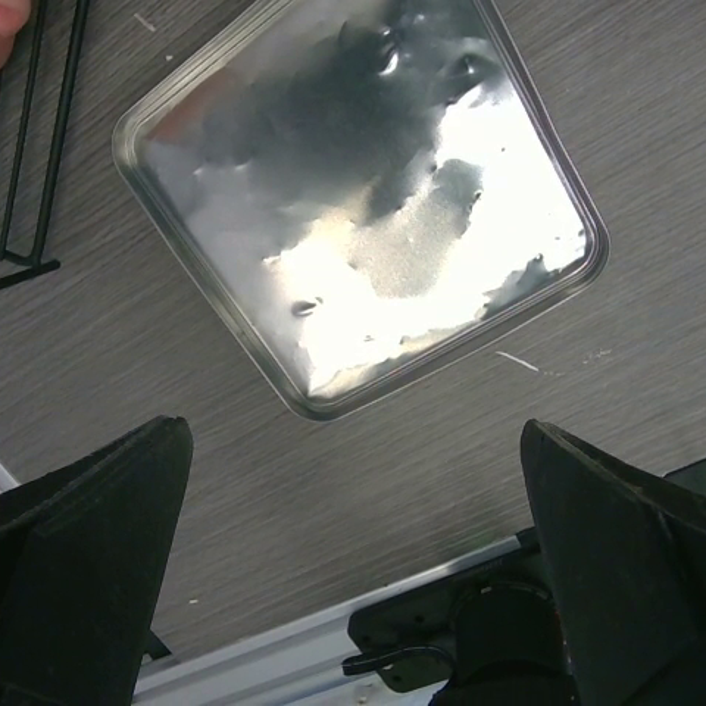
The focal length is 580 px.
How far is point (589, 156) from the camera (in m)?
0.264
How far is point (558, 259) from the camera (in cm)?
28.2
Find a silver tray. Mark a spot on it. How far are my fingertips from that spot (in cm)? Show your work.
Where the fingertips would meet: pixel (354, 427), depth ≈ 14.9 cm
Silver tray: pixel (352, 169), depth ≈ 27.7 cm
Forward = object depth - fingertip depth = 27.7 - 14.9 = 12.8 cm
Right of the fingertips ≈ -0.4 cm
Down from the fingertips ≈ -10.8 cm
Total distance = sqrt(forward^2 + right^2 + down^2) = sqrt(12.8^2 + (-0.4)^2 + (-10.8)^2) = 16.8 cm
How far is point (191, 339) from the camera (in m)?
0.321
